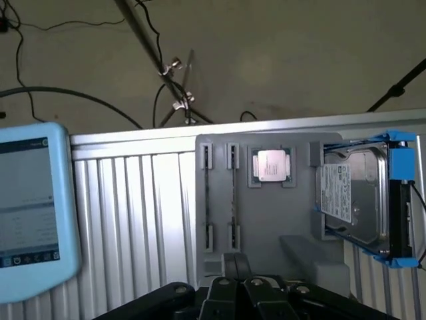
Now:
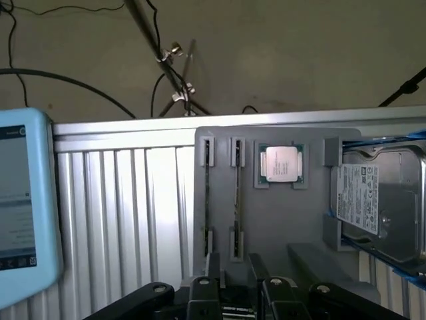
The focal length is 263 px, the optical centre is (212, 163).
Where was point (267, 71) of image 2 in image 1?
[263, 77]
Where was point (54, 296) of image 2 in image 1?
[73, 288]
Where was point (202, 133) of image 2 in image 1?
[201, 139]
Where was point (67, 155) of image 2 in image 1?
[83, 162]
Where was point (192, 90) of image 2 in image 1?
[192, 98]
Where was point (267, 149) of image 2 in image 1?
[259, 152]
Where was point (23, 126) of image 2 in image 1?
[46, 138]
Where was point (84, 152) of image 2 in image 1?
[97, 159]
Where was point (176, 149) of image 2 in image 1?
[178, 154]
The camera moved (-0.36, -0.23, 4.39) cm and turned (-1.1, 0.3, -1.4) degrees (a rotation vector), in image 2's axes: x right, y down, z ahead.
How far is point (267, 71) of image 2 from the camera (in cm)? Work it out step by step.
Match in image 1: (263, 77)
Lens distortion: small
Without the rotation = (263, 77) rotated by (1.1, -0.3, 1.4) degrees = (264, 73)
Parallax in x = 264 - 267 = -3 px, too small to triangulate
Estimated depth ≈ 118.3 cm
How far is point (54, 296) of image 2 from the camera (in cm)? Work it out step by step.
Match in image 1: (73, 288)
Lens distortion: small
Without the rotation = (73, 288) rotated by (1.1, -0.3, 1.4) degrees = (70, 279)
Parallax in y = 279 - 296 = -17 px
Pixels from centre = 279 - 163 = 116 px
Depth = (focal length * move down - pixels from centre * move ahead) / parallax = (263 * (-0.23) - 116 * 4.39) / (-17) = (-60.49 - 509.24) / (-17) = -569.73 / (-17) = 33.5 cm
